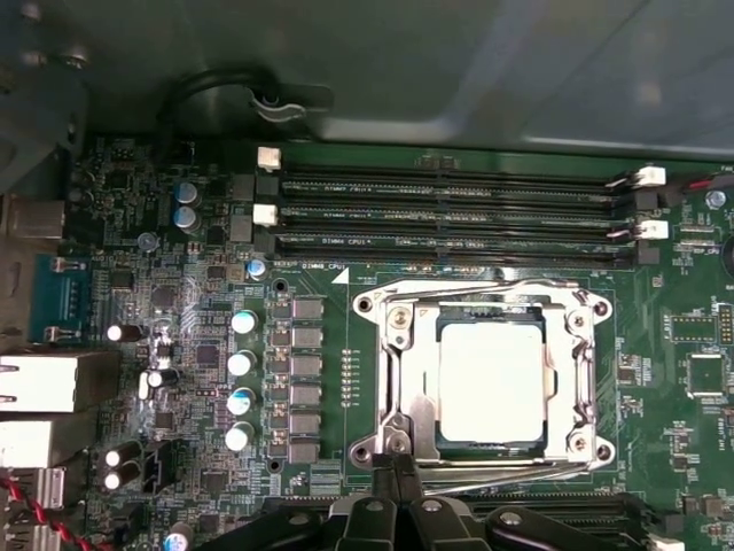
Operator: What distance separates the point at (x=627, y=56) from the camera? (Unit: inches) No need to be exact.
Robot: 5 in
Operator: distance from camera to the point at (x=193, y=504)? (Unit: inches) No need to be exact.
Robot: 6 in
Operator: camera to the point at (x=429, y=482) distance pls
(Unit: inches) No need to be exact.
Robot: 7 in
